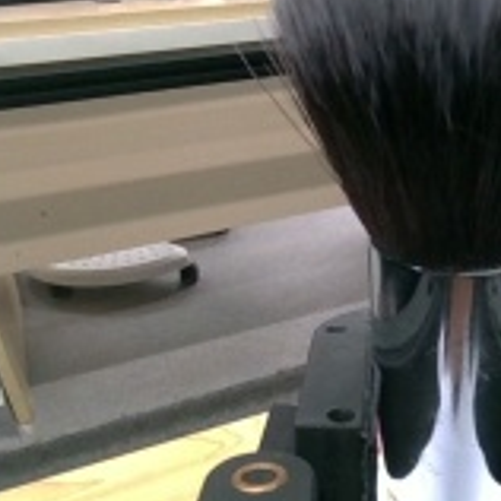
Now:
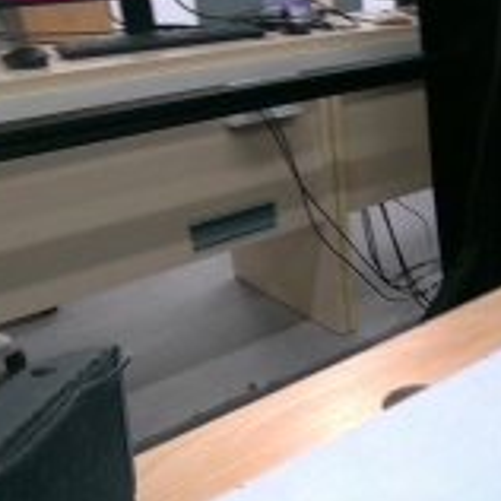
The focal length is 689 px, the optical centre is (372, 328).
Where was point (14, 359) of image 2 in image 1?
[188, 272]
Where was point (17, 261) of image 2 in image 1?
[210, 180]
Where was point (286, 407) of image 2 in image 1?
hidden
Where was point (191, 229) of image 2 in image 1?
hidden
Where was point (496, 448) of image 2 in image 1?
out of view
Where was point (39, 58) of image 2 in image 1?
out of view
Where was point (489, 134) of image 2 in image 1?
out of view
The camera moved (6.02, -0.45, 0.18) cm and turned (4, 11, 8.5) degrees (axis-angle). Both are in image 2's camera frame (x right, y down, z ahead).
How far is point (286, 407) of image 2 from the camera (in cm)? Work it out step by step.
Match in image 1: hidden, so can't triangulate
Estimated depth ~ 48.1 cm
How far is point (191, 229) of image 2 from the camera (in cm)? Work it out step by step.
Match in image 1: hidden, so can't triangulate
Estimated depth ~ 146.7 cm
